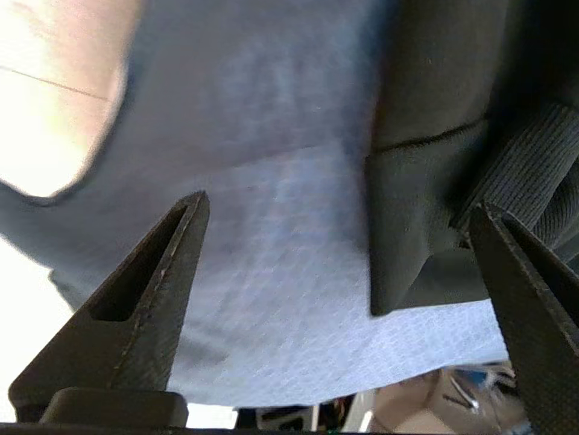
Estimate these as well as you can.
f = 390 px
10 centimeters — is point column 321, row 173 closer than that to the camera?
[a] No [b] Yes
[a] No

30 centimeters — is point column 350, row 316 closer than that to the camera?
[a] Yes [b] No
[a] Yes

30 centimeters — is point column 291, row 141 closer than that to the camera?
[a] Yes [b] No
[a] Yes

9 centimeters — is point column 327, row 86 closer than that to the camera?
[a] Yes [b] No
[b] No

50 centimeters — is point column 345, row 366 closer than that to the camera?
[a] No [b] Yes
[b] Yes

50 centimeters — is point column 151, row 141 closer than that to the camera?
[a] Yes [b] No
[a] Yes

